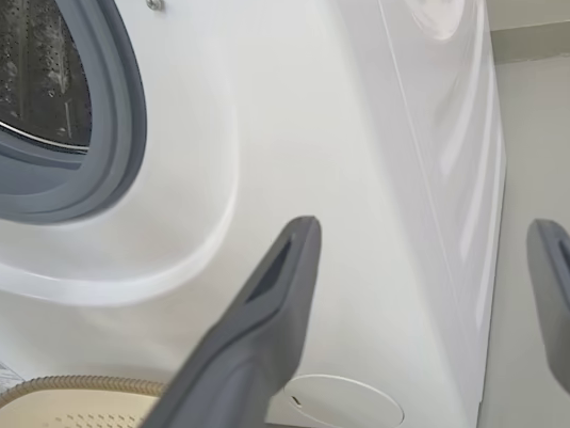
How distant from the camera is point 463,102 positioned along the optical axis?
43.1 centimetres

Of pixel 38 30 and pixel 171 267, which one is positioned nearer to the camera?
pixel 171 267

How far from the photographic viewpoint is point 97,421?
562mm

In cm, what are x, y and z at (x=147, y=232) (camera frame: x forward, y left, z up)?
(41.4, 9.5, -1.2)

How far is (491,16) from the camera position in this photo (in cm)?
90.7

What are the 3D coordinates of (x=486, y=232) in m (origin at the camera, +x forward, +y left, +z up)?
(0.527, -0.210, -0.022)

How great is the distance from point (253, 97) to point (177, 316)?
0.783ft

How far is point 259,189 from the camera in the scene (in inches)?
12.12

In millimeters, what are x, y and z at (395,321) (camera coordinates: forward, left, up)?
(356, -75, -73)

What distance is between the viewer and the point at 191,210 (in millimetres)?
374

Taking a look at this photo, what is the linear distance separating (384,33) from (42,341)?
0.465 metres

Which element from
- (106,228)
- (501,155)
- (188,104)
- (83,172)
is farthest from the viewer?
(501,155)

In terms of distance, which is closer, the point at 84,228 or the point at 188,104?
the point at 188,104

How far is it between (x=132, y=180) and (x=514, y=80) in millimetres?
734

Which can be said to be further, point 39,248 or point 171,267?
point 39,248

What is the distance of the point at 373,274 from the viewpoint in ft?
1.075

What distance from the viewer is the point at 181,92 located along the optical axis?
0.997 ft

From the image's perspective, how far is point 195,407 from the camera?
0.227ft

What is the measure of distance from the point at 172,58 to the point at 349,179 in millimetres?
114

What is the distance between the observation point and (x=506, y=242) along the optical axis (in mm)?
618

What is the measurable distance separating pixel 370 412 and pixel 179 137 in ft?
0.952

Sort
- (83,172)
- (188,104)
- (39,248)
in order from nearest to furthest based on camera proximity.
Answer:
(188,104), (83,172), (39,248)

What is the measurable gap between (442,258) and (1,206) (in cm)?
34.0
